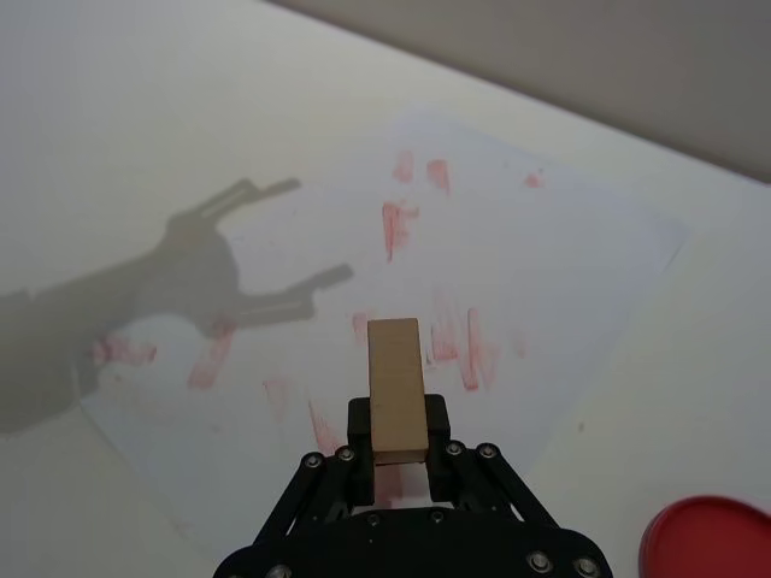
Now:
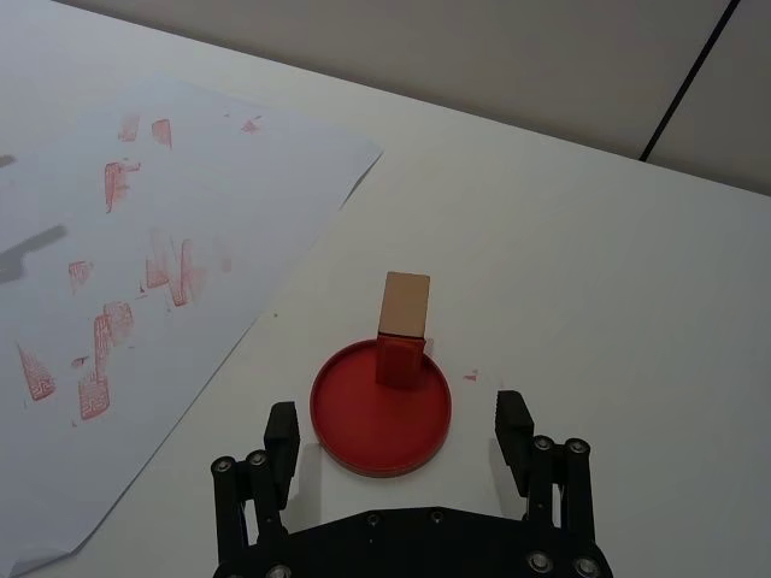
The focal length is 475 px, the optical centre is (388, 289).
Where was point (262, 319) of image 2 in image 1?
[562, 426]
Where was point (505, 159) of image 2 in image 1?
out of view
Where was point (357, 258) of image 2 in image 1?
[669, 369]
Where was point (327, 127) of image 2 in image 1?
[617, 193]
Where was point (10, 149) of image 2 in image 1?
[293, 174]
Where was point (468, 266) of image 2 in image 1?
out of view
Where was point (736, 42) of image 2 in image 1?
out of view
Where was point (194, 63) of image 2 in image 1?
[464, 99]
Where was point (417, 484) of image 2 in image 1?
out of view
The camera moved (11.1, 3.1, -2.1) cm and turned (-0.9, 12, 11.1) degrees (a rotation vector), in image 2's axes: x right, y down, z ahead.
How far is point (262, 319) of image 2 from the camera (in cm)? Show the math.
In image 1: (562, 426)
Lens distortion: small
With the camera's turn undone = (562, 426) rotated by (0.9, -12, -11.1) degrees = (476, 386)
Disparity in x = 476 - 262 = 214 px
Pixels from centre = 476 - 388 = 88 px
Depth = (focal length * move right - pixels from centre * move ahead) / disparity = (475 * 11.1 - 88 * (-2.1)) / 214 = (5272.5 - (-184.8)) / 214 = 5457.3 / 214 = 25.5 cm
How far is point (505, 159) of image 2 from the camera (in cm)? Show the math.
In image 1: out of view, so can't triangulate
Depth: about 33.8 cm
